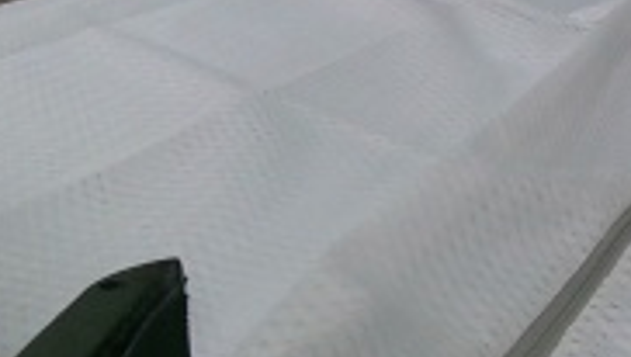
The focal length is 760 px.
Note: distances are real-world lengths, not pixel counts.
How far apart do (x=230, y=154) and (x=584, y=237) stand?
0.154 meters

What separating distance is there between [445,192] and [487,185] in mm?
17

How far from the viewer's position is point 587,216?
0.278 meters

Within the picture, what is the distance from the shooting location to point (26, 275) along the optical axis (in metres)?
0.270

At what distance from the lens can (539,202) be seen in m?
0.284

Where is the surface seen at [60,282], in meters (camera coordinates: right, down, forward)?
(-0.088, 0.037, 0.267)

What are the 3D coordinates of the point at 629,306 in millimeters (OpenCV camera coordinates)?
(104, 42, 238)

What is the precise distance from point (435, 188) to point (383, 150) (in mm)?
51

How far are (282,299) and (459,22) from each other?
0.263 m

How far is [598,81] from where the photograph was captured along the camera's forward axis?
13.62 inches

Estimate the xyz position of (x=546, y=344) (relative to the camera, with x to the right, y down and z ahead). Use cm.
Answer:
(7.2, 5.1, 22.5)

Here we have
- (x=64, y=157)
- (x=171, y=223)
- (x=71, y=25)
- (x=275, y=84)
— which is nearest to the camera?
(x=171, y=223)

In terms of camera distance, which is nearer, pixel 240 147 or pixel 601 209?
pixel 601 209

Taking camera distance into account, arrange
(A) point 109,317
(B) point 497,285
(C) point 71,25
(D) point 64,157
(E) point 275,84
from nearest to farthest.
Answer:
(A) point 109,317 < (B) point 497,285 < (D) point 64,157 < (E) point 275,84 < (C) point 71,25

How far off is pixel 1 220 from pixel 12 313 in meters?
0.059

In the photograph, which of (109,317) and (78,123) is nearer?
(109,317)

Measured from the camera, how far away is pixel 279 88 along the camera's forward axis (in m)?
0.387

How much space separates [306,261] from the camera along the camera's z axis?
0.271m

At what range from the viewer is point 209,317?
0.249 meters

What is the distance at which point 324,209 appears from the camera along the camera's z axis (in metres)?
0.298

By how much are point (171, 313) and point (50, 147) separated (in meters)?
0.277

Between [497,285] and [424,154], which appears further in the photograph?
[424,154]

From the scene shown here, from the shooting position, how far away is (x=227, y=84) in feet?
1.291
